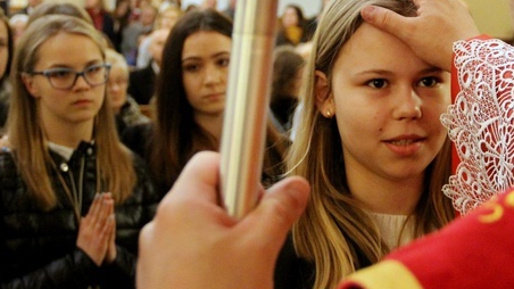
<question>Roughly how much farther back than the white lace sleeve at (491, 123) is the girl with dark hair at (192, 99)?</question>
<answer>approx. 3.9 feet</answer>
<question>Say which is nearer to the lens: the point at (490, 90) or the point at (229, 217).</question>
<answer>the point at (229, 217)</answer>
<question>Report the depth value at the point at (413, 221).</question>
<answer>approx. 6.3 feet</answer>
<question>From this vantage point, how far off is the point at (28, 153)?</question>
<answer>approx. 8.4 feet</answer>
